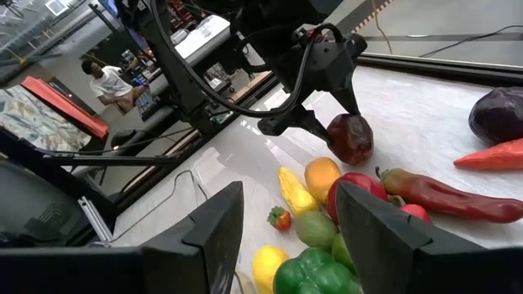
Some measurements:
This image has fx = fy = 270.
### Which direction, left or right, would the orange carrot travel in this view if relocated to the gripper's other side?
left

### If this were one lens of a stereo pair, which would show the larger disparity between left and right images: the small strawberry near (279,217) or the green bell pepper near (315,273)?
the green bell pepper

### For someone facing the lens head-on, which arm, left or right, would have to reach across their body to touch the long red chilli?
right

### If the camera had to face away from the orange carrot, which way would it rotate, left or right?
left

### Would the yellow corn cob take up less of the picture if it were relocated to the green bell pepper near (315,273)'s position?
no

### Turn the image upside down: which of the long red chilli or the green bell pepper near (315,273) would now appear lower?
the long red chilli

